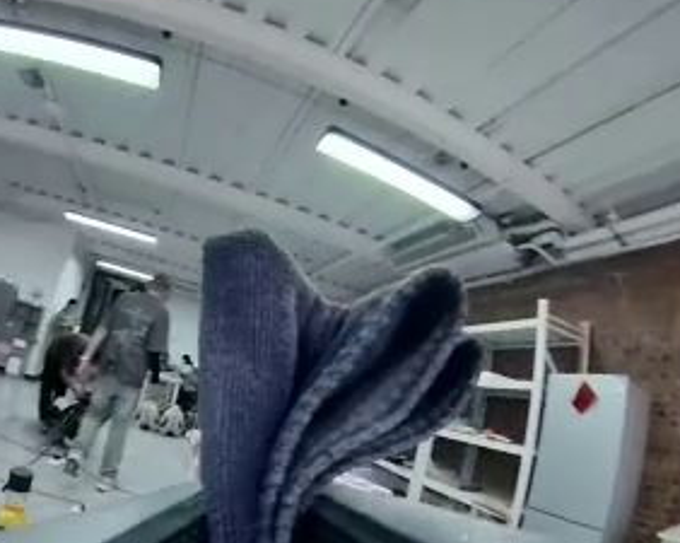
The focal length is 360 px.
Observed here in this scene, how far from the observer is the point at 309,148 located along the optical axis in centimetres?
280.9

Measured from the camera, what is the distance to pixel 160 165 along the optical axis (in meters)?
3.212

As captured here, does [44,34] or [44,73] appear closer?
[44,34]

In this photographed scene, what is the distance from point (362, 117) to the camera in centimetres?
239.8

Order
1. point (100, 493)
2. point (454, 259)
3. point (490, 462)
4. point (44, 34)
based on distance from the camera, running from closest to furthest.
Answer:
point (44, 34) < point (100, 493) < point (490, 462) < point (454, 259)

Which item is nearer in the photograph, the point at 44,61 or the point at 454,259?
the point at 44,61

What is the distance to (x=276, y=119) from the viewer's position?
8.301 ft

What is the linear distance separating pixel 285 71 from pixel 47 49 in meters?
1.353

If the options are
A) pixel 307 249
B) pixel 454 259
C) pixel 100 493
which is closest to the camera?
pixel 100 493

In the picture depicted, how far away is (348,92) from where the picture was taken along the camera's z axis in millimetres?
1958

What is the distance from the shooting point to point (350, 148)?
211.9cm

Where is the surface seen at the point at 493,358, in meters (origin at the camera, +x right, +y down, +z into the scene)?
(1.452, 0.787, 3.345)

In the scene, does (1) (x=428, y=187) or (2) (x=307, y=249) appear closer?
(1) (x=428, y=187)

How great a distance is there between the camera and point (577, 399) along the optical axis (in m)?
2.055

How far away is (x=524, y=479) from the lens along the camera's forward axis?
84.42 inches

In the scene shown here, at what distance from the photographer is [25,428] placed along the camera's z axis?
241.2 cm

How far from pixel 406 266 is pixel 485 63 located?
2.481m

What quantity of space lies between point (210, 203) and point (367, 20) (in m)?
2.765

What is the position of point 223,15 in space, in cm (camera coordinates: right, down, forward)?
(-54.5, -134.7, 162.8)

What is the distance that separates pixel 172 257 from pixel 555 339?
4493mm

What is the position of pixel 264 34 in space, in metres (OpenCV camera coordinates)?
(-0.348, -1.249, 1.717)

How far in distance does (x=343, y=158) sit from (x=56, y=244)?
177.96 inches

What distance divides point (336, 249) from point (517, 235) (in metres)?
2.125
